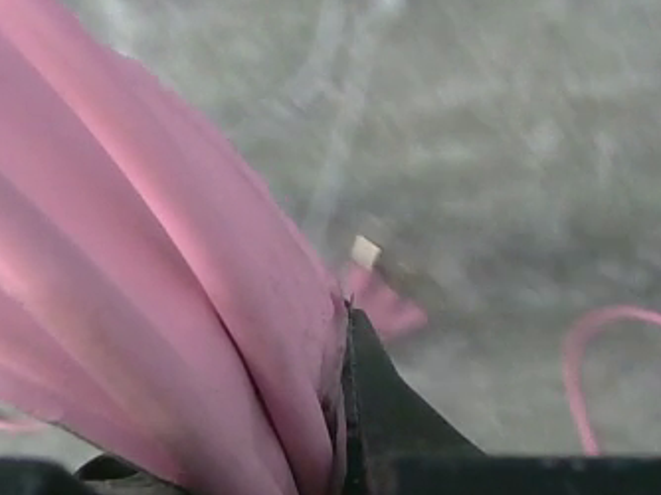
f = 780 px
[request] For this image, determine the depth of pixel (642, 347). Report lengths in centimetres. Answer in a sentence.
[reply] Pixel (642, 347) sits 34.0 cm from the camera.
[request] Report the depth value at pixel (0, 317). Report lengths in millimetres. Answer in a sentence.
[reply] Looking through the camera, pixel (0, 317) is about 70 mm away.
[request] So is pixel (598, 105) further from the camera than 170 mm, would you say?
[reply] yes
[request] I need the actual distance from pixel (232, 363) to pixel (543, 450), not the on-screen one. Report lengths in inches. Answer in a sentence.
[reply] The distance of pixel (232, 363) from pixel (543, 450) is about 11.5 in.
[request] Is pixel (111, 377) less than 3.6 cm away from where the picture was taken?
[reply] no
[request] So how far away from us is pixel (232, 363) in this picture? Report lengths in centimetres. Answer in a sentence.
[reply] The camera sees pixel (232, 363) at a depth of 8.7 cm.
